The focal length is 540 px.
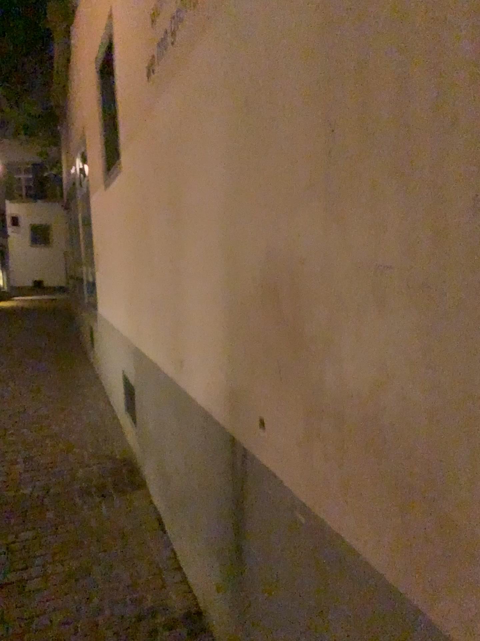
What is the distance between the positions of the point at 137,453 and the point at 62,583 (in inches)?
59.6

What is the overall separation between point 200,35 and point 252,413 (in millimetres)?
1308

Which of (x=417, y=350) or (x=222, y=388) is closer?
(x=417, y=350)

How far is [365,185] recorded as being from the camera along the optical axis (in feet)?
3.04

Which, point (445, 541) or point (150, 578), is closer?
point (445, 541)

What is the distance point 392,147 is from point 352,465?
0.58m

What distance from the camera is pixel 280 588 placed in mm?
1419

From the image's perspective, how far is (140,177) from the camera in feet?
10.4

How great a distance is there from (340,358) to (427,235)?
0.34 metres

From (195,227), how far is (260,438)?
88 cm

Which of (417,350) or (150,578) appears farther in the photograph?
(150,578)

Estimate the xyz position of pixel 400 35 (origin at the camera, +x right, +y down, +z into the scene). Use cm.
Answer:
(24, -42, 81)

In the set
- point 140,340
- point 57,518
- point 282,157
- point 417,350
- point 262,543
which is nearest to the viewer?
point 417,350

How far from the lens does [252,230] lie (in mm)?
1459

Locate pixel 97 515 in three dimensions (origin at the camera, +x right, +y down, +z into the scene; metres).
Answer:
(-0.82, 1.17, 3.12)

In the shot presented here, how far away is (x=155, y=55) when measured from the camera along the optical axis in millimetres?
2549

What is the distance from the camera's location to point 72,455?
408 cm

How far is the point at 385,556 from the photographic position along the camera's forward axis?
927mm

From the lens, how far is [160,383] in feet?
9.28

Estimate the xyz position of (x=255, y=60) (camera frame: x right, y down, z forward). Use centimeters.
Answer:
(4, -65, 138)

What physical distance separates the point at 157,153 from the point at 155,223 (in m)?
0.35

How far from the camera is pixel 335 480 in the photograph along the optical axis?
1092mm

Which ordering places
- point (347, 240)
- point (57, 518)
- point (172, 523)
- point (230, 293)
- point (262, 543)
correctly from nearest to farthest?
1. point (347, 240)
2. point (262, 543)
3. point (230, 293)
4. point (172, 523)
5. point (57, 518)
